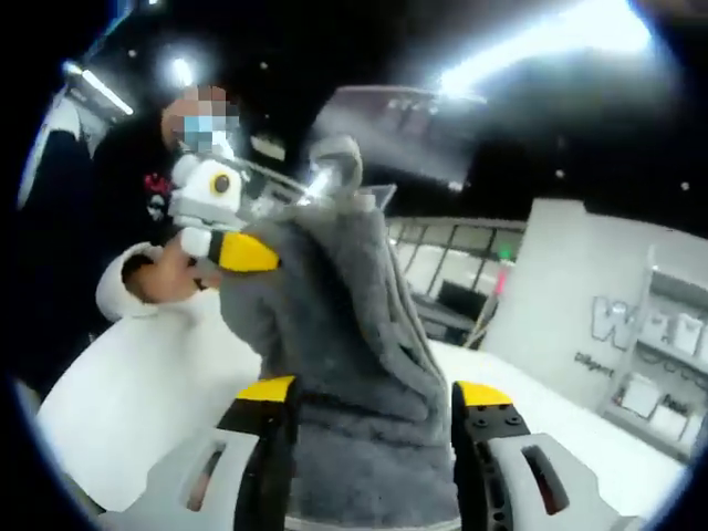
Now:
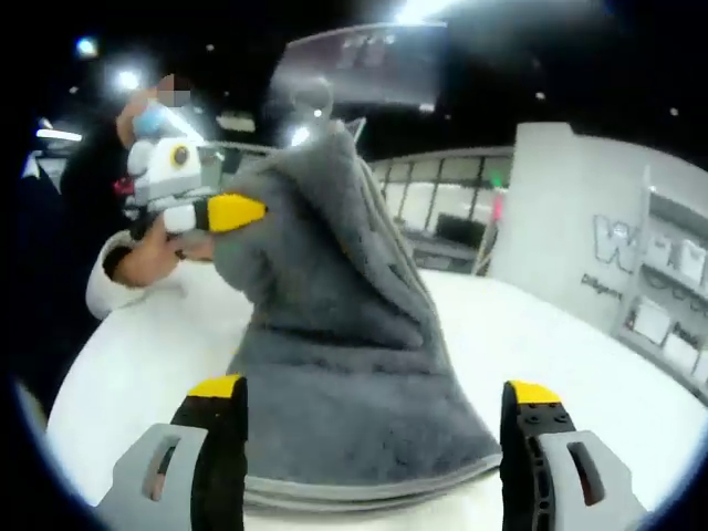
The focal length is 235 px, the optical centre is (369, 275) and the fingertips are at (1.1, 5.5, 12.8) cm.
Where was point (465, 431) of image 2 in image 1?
[445, 496]
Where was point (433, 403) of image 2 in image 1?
[421, 471]
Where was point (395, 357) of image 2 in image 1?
[395, 428]
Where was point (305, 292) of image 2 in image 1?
[312, 355]
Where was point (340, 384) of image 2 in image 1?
[340, 445]
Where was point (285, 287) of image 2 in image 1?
[291, 345]
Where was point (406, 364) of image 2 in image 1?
[405, 435]
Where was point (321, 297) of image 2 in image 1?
[327, 362]
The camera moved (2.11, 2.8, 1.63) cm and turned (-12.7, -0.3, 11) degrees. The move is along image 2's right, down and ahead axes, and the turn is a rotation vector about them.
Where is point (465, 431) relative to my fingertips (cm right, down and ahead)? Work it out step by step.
In image 1: (445, 496)
Lens distortion: too large to triangulate
Depth ≈ 12.5 cm
Right of the camera ≈ 6.6 cm
Down from the camera ≈ 10.7 cm
Offset = (right, down, depth) − fingertips = (6.6, 10.7, 12.5) − (1.1, 5.5, 12.8) = (5.5, 5.2, -0.3) cm
Between the fingers? no
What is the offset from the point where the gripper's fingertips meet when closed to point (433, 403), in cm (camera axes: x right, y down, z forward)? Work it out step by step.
In image 1: (421, 471)
Lens distortion: too large to triangulate
Depth ≈ 15.0 cm
Right of the camera ≈ 4.7 cm
Down from the camera ≈ 9.4 cm
Offset = (right, down, depth) − fingertips = (4.7, 9.4, 15.0) − (1.1, 5.5, 12.8) = (3.6, 3.9, 2.2) cm
Between the fingers? no
